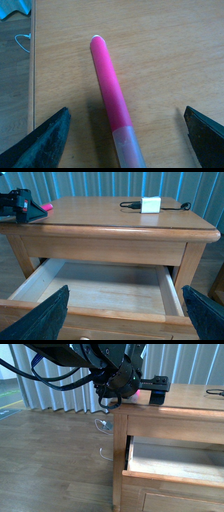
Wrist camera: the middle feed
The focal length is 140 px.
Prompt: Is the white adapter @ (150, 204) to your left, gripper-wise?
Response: No

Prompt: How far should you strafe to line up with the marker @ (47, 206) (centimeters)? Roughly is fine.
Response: 20 centimeters to the left

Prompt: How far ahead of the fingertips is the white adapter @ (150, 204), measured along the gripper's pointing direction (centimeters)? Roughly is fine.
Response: ~30 centimeters

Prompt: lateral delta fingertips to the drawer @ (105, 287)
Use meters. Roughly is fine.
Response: 0.03 meters to the left

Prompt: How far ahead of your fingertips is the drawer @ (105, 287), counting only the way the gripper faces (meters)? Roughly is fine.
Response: ~0.25 meters

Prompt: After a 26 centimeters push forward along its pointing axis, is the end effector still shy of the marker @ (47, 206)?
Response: Yes

